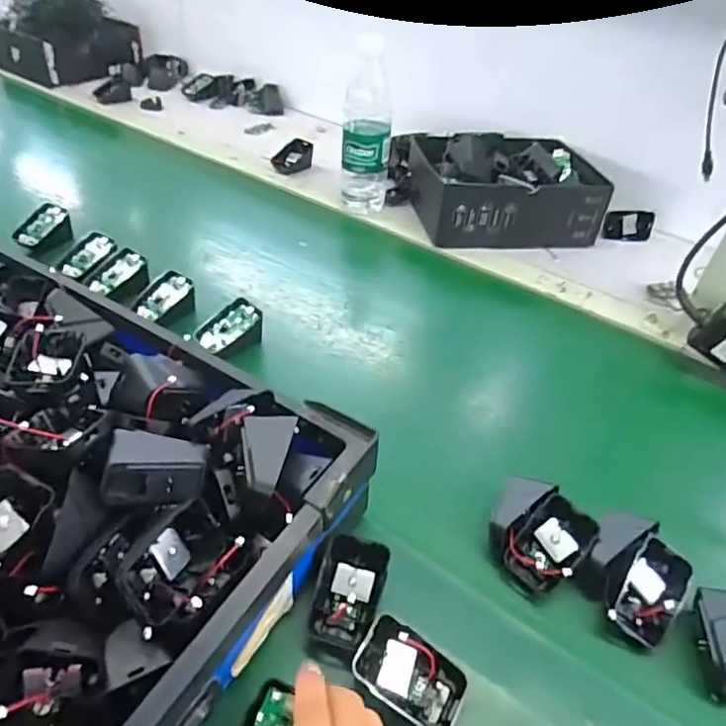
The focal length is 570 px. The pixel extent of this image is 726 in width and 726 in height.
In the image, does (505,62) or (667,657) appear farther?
(505,62)

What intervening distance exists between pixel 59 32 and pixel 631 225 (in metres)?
1.191

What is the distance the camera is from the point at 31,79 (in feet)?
3.929

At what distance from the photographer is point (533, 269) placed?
2.491ft

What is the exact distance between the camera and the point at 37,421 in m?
0.402

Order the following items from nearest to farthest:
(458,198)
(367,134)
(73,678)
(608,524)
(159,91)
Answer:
1. (73,678)
2. (608,524)
3. (458,198)
4. (367,134)
5. (159,91)

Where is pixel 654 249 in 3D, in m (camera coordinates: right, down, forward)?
(0.428, -0.166, 0.838)

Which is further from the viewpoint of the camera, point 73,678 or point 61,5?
point 61,5

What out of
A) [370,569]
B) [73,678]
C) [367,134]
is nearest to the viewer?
[73,678]

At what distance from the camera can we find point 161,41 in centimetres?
128.9

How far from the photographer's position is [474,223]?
29.85 inches

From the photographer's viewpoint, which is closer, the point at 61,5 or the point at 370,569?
the point at 370,569

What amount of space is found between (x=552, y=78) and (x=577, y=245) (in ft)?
1.333

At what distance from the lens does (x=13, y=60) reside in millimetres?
1198

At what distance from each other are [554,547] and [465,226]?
0.455 metres

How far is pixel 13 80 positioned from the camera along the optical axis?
1.199 m

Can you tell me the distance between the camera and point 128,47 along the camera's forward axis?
4.150 feet

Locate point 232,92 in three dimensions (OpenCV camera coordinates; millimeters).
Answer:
(-266, -554, 1167)

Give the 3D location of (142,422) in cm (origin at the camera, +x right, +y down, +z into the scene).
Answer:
(-15.4, 4.2, 39.8)

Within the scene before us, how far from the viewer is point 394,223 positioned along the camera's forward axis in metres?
0.837

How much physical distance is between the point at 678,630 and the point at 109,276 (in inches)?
25.27

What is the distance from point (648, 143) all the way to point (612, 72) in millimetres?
135

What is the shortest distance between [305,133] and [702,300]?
2.499 ft
